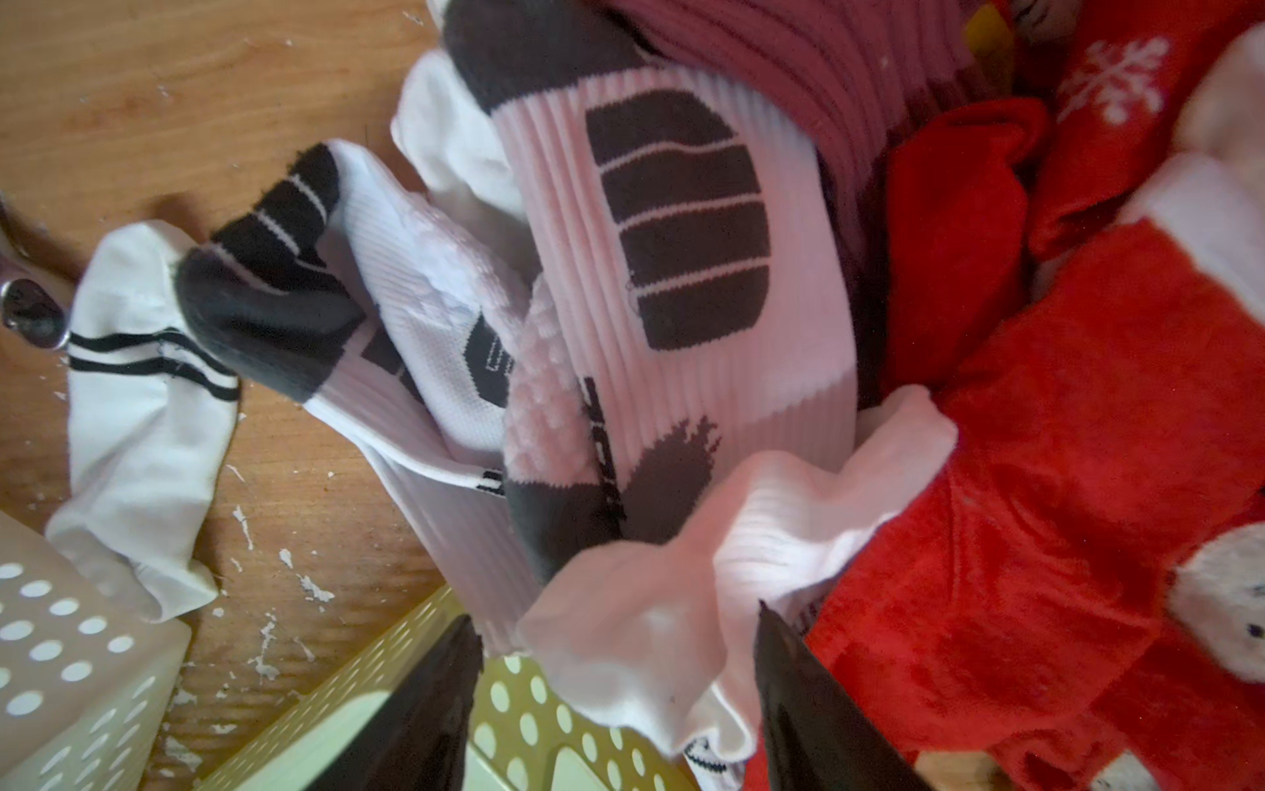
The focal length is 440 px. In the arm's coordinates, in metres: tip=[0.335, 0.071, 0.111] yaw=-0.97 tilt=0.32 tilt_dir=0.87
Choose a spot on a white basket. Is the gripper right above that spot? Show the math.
White basket: at (112, 657)
Going straight down, the gripper lands at: (621, 638)
Offset right in the image: about -0.230 m
Offset up in the image: about -0.079 m
Image right, in the arm's axes = (cos(yaw), sin(yaw)) = (cos(-0.97), sin(-0.97)) = (0.565, -0.825)
Image up, in the arm's axes = (-sin(yaw), cos(yaw)) = (0.825, 0.565)
Move = offset right * image right + offset up * image up = -0.230 * (0.565, -0.825) + (-0.079) * (0.825, 0.565) = (-0.195, 0.145) m
Goal = tip + move = (0.335, 0.071) + (-0.195, 0.145) = (0.140, 0.216) m
Length of the move = sqrt((-0.195)^2 + 0.145^2) = 0.243 m
Lined up (within 0.02 m)? 0.243 >= 0.02, so no
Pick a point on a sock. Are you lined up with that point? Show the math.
Sock: at (155, 393)
Going straight down, the gripper lands at: (621, 638)
Offset right in the image: about -0.220 m
Offset up in the image: about 0.027 m
Image right, in the arm's axes = (cos(yaw), sin(yaw)) = (cos(-0.97), sin(-0.97)) = (0.565, -0.825)
Image up, in the arm's axes = (-sin(yaw), cos(yaw)) = (0.825, 0.565)
Move = offset right * image right + offset up * image up = -0.220 * (0.565, -0.825) + 0.027 * (0.825, 0.565) = (-0.102, 0.197) m
Goal = tip + move = (0.335, 0.071) + (-0.102, 0.197) = (0.233, 0.268) m
Length of the move = sqrt((-0.102)^2 + 0.197^2) = 0.222 m
Lined up (within 0.02 m)? 0.222 >= 0.02, so no
